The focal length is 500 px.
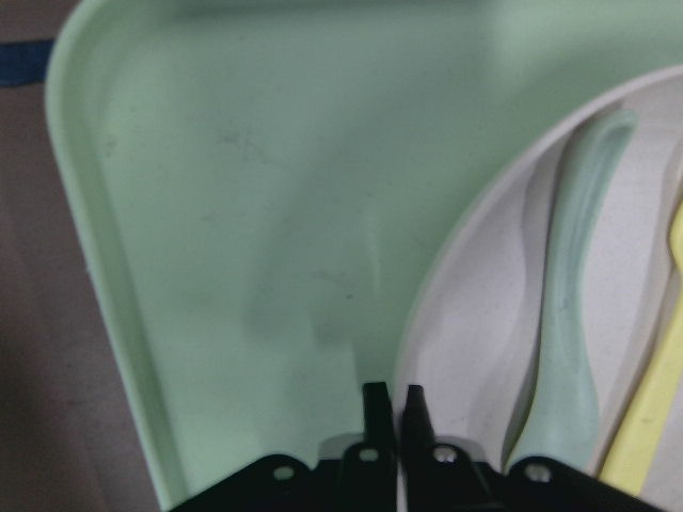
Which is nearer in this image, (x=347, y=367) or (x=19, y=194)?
(x=19, y=194)

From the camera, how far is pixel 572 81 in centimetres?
18.5

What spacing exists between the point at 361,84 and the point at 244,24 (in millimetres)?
39

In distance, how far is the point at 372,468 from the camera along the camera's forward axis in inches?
4.12

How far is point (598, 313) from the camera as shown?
0.634 ft

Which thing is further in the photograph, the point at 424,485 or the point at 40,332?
the point at 40,332

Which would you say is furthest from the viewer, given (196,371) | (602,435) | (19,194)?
(602,435)

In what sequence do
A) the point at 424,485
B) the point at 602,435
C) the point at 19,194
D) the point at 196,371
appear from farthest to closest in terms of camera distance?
the point at 602,435, the point at 196,371, the point at 19,194, the point at 424,485

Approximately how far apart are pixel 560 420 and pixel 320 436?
0.311ft

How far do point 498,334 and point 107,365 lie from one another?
0.140 meters

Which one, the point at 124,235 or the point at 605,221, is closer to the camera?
the point at 124,235

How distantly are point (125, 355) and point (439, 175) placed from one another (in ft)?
0.401

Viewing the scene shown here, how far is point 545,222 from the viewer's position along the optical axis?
17.5 centimetres

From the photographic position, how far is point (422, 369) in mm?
182

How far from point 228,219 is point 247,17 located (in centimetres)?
6.0

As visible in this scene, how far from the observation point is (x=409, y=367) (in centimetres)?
17.6

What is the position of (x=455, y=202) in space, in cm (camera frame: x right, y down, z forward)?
(3.8, -1.9, 18.3)

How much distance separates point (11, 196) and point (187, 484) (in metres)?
0.115

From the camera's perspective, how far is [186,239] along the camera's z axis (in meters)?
0.157

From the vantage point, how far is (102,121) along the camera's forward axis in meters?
0.140

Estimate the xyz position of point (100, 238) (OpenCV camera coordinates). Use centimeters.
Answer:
(-7.5, -0.5, 14.9)

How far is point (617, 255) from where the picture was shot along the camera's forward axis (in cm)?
18.7

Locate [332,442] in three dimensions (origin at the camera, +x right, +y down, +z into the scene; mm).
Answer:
(-4, 46, 123)
